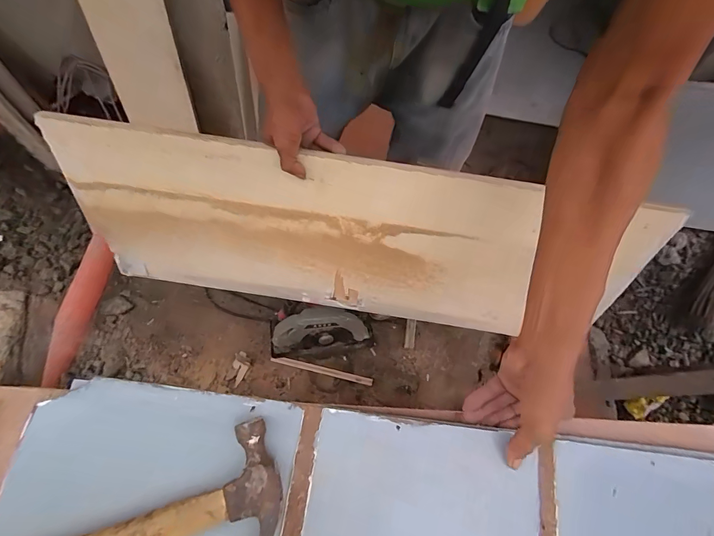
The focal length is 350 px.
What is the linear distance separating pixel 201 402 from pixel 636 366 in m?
1.268

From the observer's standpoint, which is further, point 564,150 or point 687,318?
point 687,318

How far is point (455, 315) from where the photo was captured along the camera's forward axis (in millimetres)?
656

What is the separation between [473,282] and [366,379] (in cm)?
55.6

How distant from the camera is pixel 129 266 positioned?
667 millimetres

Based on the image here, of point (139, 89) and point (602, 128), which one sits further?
point (139, 89)

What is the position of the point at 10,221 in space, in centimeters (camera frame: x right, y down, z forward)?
(-102.8, -13.8, 104.9)

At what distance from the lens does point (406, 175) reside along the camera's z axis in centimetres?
47.8

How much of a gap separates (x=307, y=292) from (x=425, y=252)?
0.766 feet

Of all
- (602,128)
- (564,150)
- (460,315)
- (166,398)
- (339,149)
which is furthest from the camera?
(460,315)

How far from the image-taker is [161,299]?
104.8cm

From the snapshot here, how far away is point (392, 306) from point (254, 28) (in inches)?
18.39

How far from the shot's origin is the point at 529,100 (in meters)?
1.313

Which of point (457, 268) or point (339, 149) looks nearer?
point (339, 149)

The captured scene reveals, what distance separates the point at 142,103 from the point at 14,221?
55.1 centimetres

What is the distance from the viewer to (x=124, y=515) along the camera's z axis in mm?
317

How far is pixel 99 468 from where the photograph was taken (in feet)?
1.087

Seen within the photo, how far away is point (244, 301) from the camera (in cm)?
107.8

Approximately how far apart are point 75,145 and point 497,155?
1.174m

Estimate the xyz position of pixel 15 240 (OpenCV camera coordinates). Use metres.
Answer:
(-1.008, -0.083, 1.046)

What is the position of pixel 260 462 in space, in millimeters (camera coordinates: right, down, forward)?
(-89, 179, 326)

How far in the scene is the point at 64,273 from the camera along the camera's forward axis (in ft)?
3.478

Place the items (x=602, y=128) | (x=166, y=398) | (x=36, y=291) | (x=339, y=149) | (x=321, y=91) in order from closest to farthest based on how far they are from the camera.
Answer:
(x=602, y=128), (x=166, y=398), (x=339, y=149), (x=321, y=91), (x=36, y=291)
